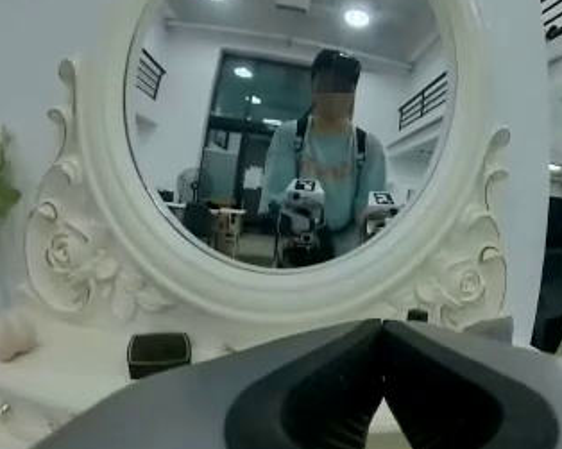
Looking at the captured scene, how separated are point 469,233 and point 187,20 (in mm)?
486

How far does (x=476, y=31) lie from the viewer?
26.1 cm

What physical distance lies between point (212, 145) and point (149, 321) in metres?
0.223

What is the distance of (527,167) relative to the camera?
1.038 ft

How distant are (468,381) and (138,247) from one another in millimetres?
326

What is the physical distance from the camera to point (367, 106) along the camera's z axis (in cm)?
32.9

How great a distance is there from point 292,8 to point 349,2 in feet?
0.286

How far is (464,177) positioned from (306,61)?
0.874ft

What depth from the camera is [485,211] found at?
0.945ft

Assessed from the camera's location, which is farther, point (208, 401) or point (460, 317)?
point (460, 317)

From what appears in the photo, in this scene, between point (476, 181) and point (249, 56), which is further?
point (249, 56)

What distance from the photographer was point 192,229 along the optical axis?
0.348m

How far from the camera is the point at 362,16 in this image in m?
0.319

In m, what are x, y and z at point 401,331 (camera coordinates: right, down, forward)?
(0.043, 0.043, 0.094)

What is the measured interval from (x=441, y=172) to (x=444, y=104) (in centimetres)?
11.0

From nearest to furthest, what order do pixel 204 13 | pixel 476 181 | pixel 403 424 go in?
pixel 403 424 < pixel 476 181 < pixel 204 13

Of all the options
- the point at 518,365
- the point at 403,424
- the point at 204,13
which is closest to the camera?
the point at 518,365

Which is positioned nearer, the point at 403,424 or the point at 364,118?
the point at 403,424

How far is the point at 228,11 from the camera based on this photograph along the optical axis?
32.6 centimetres

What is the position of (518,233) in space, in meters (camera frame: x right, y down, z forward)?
(0.381, 0.027, 0.331)

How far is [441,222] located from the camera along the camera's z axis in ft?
0.948

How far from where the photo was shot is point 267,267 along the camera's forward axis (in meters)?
0.343

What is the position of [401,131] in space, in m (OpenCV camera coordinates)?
(0.156, -0.125, 0.322)
